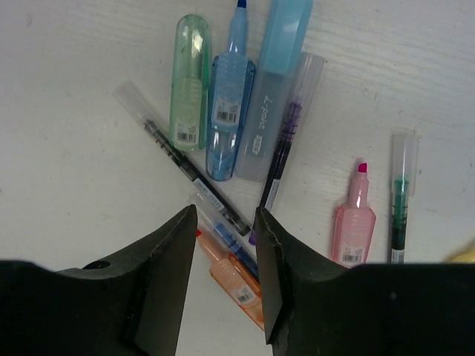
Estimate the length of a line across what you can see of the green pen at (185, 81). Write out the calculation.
True size ≈ 2.4 cm
Edge pixels: (172, 81), (209, 83)
Size in the image = sqrt((209 - 172)^2 + (83 - 81)^2) = 37 px
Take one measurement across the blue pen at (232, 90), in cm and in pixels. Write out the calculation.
True size ≈ 2.6 cm
Edge pixels: (210, 88), (250, 92)
Size in the image = sqrt((250 - 210)^2 + (92 - 88)^2) = 40 px
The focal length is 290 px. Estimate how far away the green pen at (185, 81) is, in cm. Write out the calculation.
Depth = focal length * true size / size in the image = 290 * 2.4 / 37 = 18.8 cm
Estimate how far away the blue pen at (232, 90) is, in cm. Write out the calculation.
Depth = focal length * true size / size in the image = 290 * 2.6 / 40 = 18.9 cm
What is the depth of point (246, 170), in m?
0.21
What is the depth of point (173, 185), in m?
0.23
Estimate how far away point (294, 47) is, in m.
0.17
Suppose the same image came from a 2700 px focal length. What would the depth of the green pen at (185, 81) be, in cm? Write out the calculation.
Depth = focal length * true size / size in the image = 2700 * 2.4 / 37 = 175.1 cm
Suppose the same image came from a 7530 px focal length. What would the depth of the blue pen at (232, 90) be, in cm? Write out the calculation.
Depth = focal length * true size / size in the image = 7530 * 2.6 / 40 = 489.4 cm
